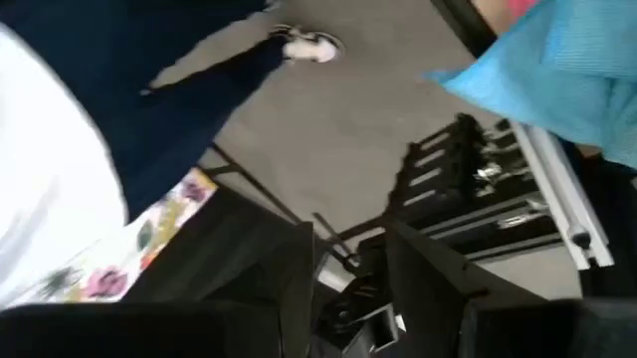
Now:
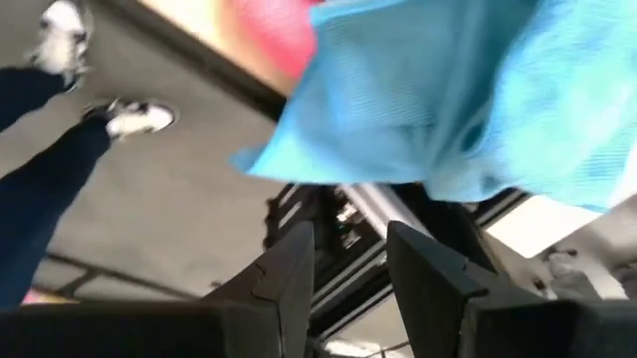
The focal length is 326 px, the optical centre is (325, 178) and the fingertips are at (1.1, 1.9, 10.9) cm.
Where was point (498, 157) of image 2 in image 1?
out of view
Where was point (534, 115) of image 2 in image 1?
out of view
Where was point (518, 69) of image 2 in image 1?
out of view
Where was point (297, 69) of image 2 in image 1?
[520, 6]
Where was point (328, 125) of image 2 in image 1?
[532, 64]
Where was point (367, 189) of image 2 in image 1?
[539, 136]
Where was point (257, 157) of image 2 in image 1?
[458, 73]
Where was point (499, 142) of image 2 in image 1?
out of view
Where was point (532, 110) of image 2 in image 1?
out of view
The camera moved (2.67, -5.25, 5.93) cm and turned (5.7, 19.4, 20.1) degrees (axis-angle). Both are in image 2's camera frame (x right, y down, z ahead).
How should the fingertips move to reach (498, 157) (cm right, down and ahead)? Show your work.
Same point in image 1: out of view, so can't triangulate
Depth by eye: about 15.2 cm
Right of the camera = (x - centre x) * depth / focal length = (498 - 325) * 15.2 / 326 = 8.1 cm
Down from the camera = (y - centre y) * depth / focal length = (157 - 178) * 15.2 / 326 = -1.0 cm
Offset = (right, down, depth) - fingertips = (8.1, -1.0, 15.2) - (1.1, 1.9, 10.9) = (7.0, -2.9, 4.3) cm
Would the fingertips close on that exact spot? no
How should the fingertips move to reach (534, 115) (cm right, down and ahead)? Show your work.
Same point in image 1: out of view, so can't triangulate
Depth by eye: about 14.0 cm
Right of the camera = (x - centre x) * depth / focal length = (534 - 325) * 14.0 / 326 = 9.0 cm
Down from the camera = (y - centre y) * depth / focal length = (115 - 178) * 14.0 / 326 = -2.7 cm
Offset = (right, down, depth) - fingertips = (9.0, -2.7, 14.0) - (1.1, 1.9, 10.9) = (7.9, -4.6, 3.1) cm
Would the fingertips close on that exact spot? no
